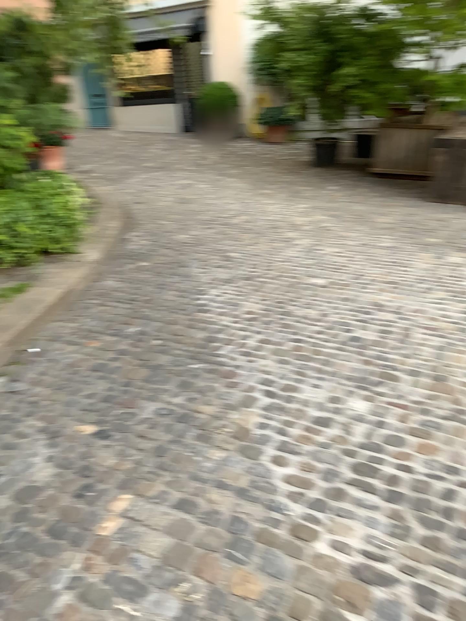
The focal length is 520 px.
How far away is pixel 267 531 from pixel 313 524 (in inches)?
6.7

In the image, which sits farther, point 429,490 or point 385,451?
point 385,451

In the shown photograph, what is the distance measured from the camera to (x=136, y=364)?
9.93 feet

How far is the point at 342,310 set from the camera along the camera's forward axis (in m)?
3.52

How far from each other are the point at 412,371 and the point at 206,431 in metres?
1.19

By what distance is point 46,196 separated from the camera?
4434mm

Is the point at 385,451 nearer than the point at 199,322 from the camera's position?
Yes

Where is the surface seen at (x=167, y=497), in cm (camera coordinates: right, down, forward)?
(-26, 74, 202)

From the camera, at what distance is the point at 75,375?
296 cm

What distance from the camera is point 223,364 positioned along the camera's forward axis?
116 inches

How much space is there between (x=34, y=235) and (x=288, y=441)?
2849 millimetres

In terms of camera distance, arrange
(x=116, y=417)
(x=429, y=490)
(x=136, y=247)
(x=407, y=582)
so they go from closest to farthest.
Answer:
(x=407, y=582), (x=429, y=490), (x=116, y=417), (x=136, y=247)

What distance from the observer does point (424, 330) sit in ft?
10.6

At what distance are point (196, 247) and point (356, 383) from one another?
2.57m

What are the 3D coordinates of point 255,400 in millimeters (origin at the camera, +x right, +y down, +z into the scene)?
(105, 460, 2604)

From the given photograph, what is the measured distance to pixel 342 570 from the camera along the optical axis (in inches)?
66.7

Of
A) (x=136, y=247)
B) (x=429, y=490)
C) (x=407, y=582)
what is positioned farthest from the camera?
(x=136, y=247)

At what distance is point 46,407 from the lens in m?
2.69

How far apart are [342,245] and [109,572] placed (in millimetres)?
3697

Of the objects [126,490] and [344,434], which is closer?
[126,490]

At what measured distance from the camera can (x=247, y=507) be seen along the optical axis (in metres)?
1.96

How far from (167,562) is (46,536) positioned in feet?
1.60

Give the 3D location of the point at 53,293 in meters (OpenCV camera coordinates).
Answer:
(-1.35, -0.11, 3.89)
